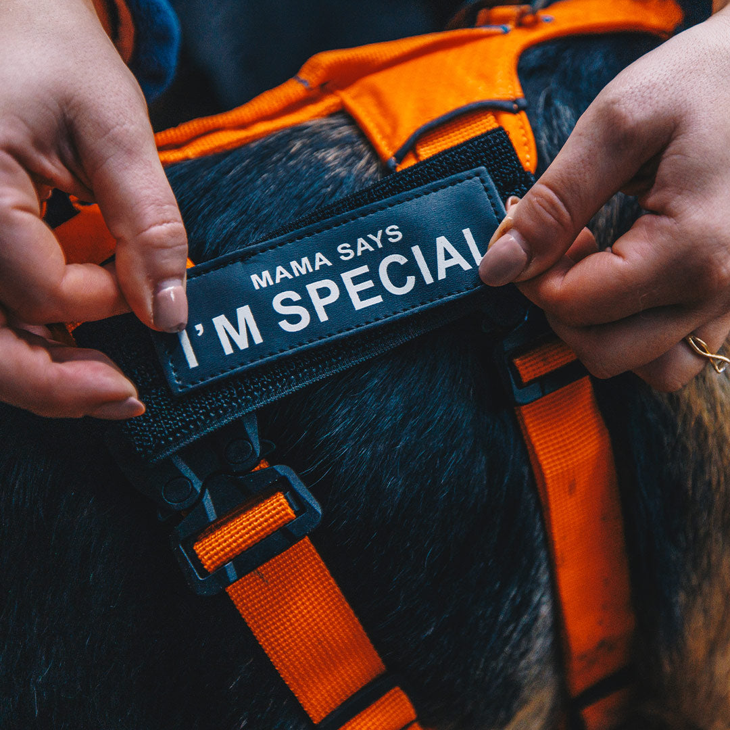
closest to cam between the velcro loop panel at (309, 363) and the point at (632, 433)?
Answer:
velcro loop panel at (309, 363)
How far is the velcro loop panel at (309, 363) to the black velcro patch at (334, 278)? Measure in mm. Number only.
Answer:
25
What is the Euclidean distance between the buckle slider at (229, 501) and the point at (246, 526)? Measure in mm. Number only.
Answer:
9
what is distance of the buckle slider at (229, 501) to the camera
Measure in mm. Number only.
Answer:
227
